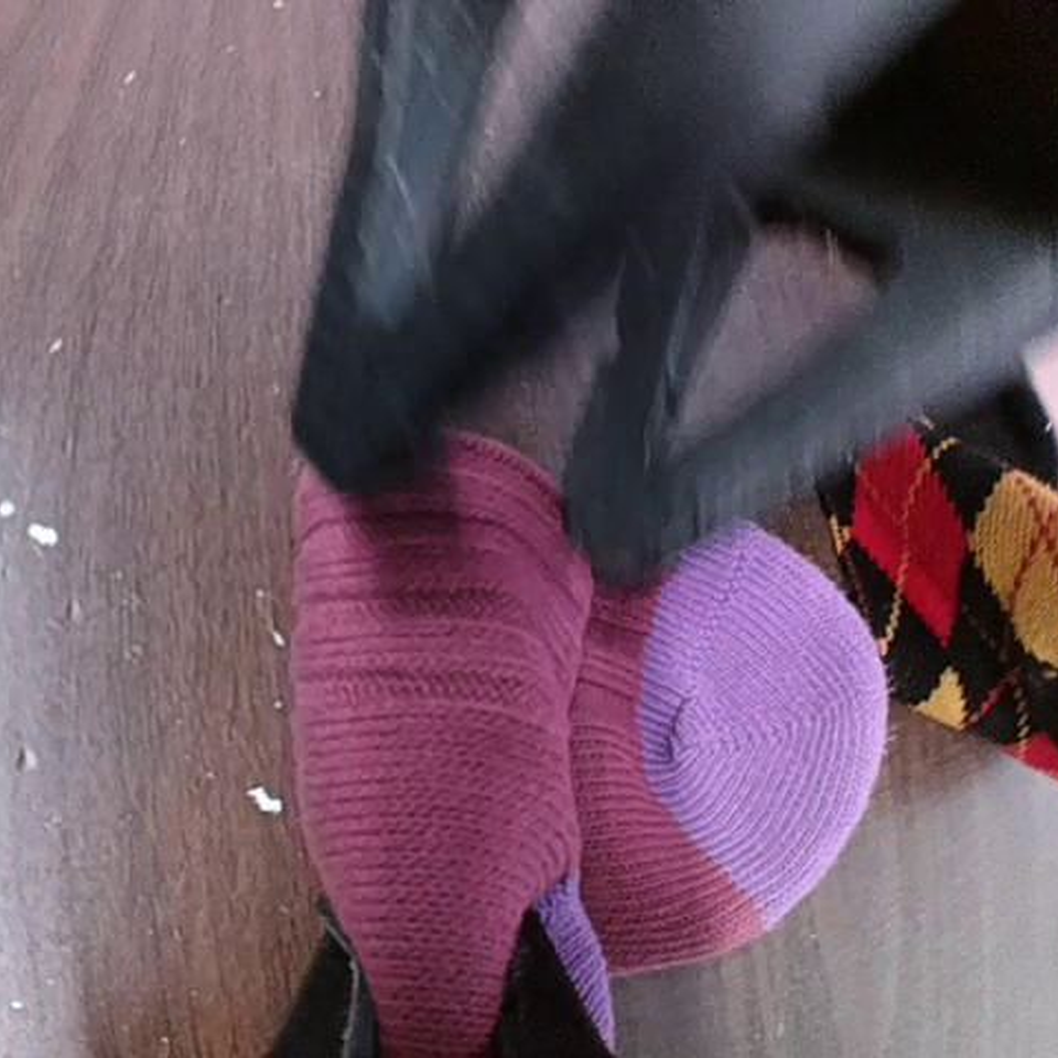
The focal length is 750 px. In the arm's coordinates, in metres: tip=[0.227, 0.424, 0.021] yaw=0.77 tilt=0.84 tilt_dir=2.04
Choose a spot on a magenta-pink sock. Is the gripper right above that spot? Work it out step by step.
Magenta-pink sock: pixel (426, 750)
Where the gripper would land: (437, 924)
Gap right in the image ~ -0.008 m
Gap up in the image ~ 0.023 m
Image right, in the arm's axes = (cos(yaw), sin(yaw)) = (cos(0.77), sin(0.77)) = (0.718, 0.696)
Image up, in the arm's axes = (-sin(yaw), cos(yaw)) = (-0.696, 0.718)
Move = gap right * image right + gap up * image up = -0.008 * (0.718, 0.696) + 0.023 * (-0.696, 0.718) = (-0.022, 0.011) m
Goal = tip + move = (0.227, 0.424) + (-0.022, 0.011) = (0.205, 0.435) m
Distance to move = sqrt((-0.022)**2 + 0.011**2) = 0.025 m
Lined up (within 0.02 m)? 0.025 >= 0.02, so no
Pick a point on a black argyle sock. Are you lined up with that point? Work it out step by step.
Black argyle sock: pixel (988, 596)
Where the gripper would land: (437, 924)
Gap right in the image ~ 0.112 m
Gap up in the image ~ 0.047 m
Image right, in the arm's axes = (cos(yaw), sin(yaw)) = (cos(0.77), sin(0.77)) = (0.718, 0.696)
Image up, in the arm's axes = (-sin(yaw), cos(yaw)) = (-0.696, 0.718)
Move = gap right * image right + gap up * image up = 0.112 * (0.718, 0.696) + 0.047 * (-0.696, 0.718) = (0.048, 0.112) m
Goal = tip + move = (0.227, 0.424) + (0.048, 0.112) = (0.275, 0.536) m
Distance to move = sqrt(0.048**2 + 0.112**2) = 0.122 m
Lined up (within 0.02 m)? 0.122 >= 0.02, so no
